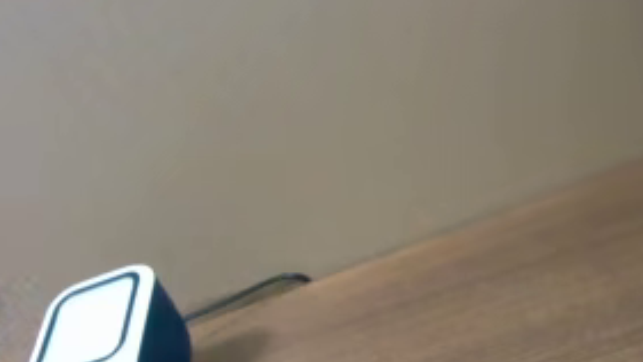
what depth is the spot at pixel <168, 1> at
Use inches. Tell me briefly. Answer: The spot at pixel <168, 1> lies at roughly 22.8 inches from the camera.
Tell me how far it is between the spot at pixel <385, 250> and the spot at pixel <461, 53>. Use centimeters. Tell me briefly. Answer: Going straight from the spot at pixel <385, 250> to the spot at pixel <461, 53> covers 17.8 centimeters.
